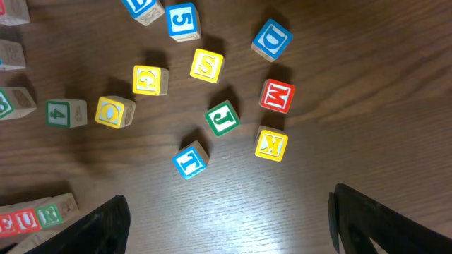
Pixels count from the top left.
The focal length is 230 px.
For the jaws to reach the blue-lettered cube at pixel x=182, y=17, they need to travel four centimetres left, eight centimetres up and nineteen centimetres forward.
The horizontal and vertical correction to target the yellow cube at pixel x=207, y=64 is two centimetres left and three centimetres up.
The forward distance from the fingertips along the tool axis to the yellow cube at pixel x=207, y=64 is seventeen centimetres.
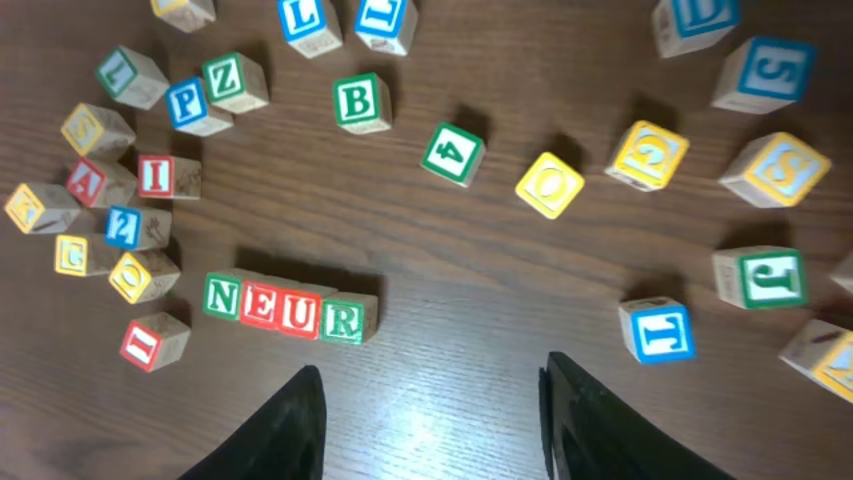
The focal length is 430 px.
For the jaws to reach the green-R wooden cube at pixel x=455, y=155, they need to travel two centimetres right, one centimetre up and nineteen centimetres forward.
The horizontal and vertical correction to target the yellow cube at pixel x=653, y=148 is thirteen centimetres right and two centimetres up.
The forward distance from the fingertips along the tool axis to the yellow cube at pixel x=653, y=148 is seventeen centimetres.
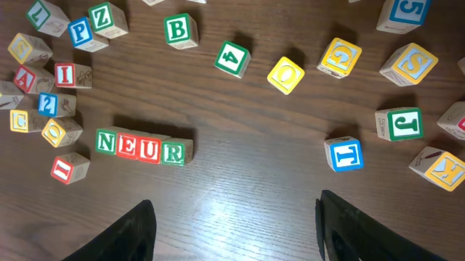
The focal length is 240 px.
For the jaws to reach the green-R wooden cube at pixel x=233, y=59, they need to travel zero centimetres right, three centimetres up and nineteen centimetres forward.
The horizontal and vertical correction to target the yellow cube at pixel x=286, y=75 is six centimetres right and two centimetres up.
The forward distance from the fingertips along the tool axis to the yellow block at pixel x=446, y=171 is twelve centimetres.
